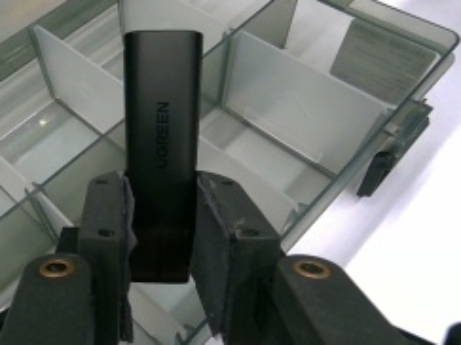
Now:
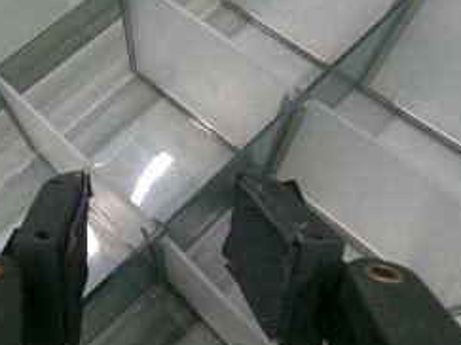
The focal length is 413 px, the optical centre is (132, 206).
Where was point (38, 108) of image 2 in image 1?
out of view
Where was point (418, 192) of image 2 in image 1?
[216, 164]
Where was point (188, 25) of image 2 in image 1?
[75, 59]
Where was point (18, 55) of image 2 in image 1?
out of view
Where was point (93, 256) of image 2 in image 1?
hidden
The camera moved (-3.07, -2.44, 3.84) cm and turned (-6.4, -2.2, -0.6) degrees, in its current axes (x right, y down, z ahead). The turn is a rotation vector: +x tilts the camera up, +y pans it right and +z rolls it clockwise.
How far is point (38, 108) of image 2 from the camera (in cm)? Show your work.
Match in image 1: out of view, so can't triangulate
Depth by eye: about 15.5 cm
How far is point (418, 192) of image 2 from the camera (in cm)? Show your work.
Match in image 1: (216, 164)
Lens distortion: small
With the camera's turn undone = (216, 164) rotated by (6.4, 2.2, 0.6) degrees = (235, 117)
Parallax in x = 235 - 418 = -183 px
Pixels from centre = 235 - 132 = 103 px
Depth = (focal length * move right - pixels from centre * move ahead) / parallax = (413 * (-3.07) - 103 * 3.84) / (-183) = (-1267.91 - 395.52) / (-183) = -1663.43 / (-183) = 9.1 cm
